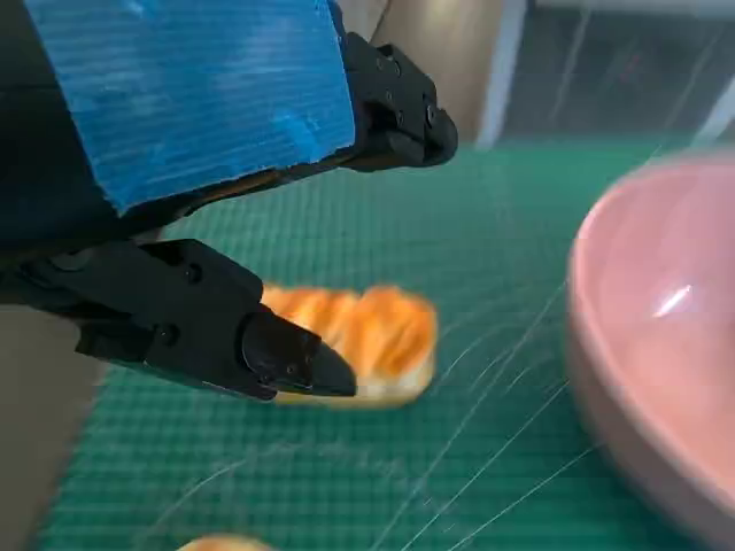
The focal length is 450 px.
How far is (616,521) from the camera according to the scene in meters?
0.21

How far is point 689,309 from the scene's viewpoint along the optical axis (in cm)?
27.1

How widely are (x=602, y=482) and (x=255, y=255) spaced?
9.97 inches

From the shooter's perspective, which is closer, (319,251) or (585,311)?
(585,311)

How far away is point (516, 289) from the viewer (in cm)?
29.7

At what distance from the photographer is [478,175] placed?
37.2 cm

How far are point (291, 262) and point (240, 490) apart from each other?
15.3 centimetres

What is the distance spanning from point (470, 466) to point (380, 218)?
187 mm

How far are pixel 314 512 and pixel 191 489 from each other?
2.56 inches

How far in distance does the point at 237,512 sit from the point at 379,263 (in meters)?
0.17

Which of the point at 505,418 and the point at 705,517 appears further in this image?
the point at 505,418

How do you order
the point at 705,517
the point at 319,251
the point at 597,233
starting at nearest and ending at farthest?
the point at 705,517, the point at 597,233, the point at 319,251

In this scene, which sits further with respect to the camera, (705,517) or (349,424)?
(349,424)

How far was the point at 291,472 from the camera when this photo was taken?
0.23 m

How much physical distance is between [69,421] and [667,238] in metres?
0.36

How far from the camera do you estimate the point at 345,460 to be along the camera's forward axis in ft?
0.77

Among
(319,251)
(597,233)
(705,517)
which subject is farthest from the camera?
(319,251)

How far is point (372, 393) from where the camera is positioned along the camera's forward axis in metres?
0.24

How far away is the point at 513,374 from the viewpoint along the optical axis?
0.26 metres

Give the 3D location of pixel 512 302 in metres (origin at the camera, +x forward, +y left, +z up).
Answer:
(0.291, -0.095, -0.015)

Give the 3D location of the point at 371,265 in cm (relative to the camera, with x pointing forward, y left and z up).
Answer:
(31.5, -0.4, 0.9)

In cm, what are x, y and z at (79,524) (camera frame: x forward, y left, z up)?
(22.0, 14.1, -12.1)

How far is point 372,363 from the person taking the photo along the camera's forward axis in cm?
23.4
